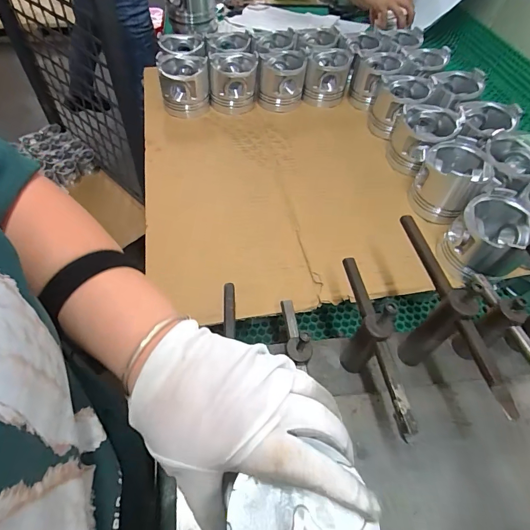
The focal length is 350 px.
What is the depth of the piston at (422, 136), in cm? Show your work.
Opposite edges: (391, 166), (451, 110)
Real size ≈ 13.0 cm
Size in the image = √((451 - 391)² + (166 - 110)²) = 82 px
Distance from the camera = focal length · real size / size in the image = 350 · 13.0 / 82 = 55.5 cm
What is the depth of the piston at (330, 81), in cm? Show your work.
Opposite edges: (327, 49), (327, 107)
Real size ≈ 11.1 cm
Size in the image = 107 - 49 = 58 px
Distance from the camera = focal length · real size / size in the image = 350 · 11.1 / 58 = 67.0 cm
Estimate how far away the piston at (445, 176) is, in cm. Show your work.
Opposite edges: (416, 213), (481, 149)
Real size ≈ 12.9 cm
Size in the image = √((481 - 416)² + (213 - 149)²) = 91 px
Distance from the camera = focal length · real size / size in the image = 350 · 12.9 / 91 = 49.6 cm
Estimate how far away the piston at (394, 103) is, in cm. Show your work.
Opposite edges: (426, 78), (372, 134)
Real size ≈ 13.4 cm
Size in the image = √((426 - 372)² + (134 - 78)²) = 78 px
Distance from the camera = focal length · real size / size in the image = 350 · 13.4 / 78 = 60.1 cm
